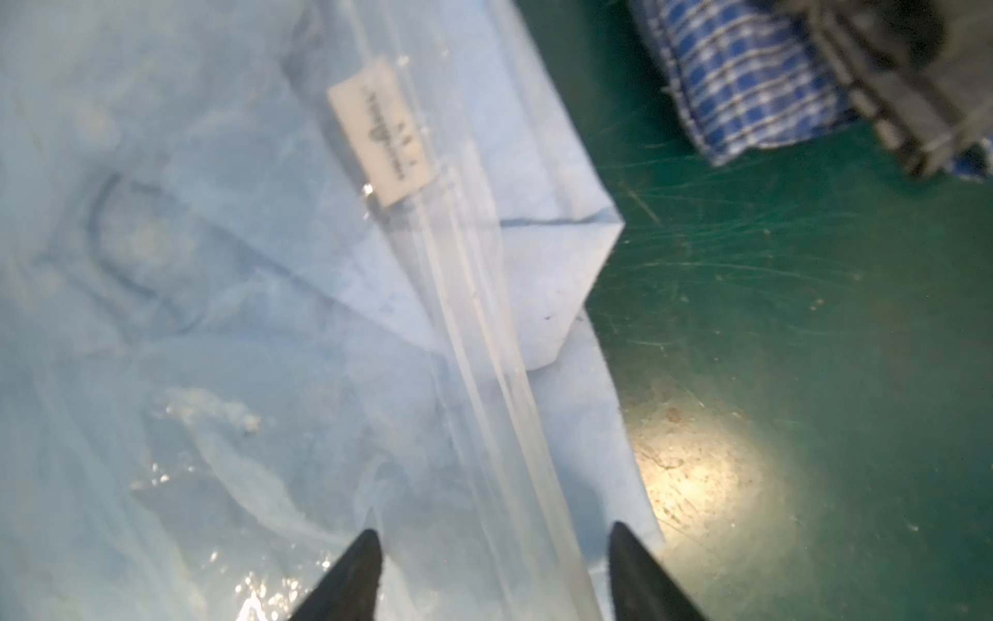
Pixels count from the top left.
Prompt: Exercise: find the lateral displacement from the fingertips to the blue checked garment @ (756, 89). Reply in plain English.
Response: 6.1 cm right to line up with the blue checked garment.

Prompt: Tell me the along-axis distance from the gripper's tips to the blue checked garment. Tell me briefly.
Response: Approx. 3.2 cm.

Prompt: What vertical jog, in the gripper's frame, puts the fingertips in line with the blue checked garment? Tell me briefly.
Response: Just 9.5 cm up.

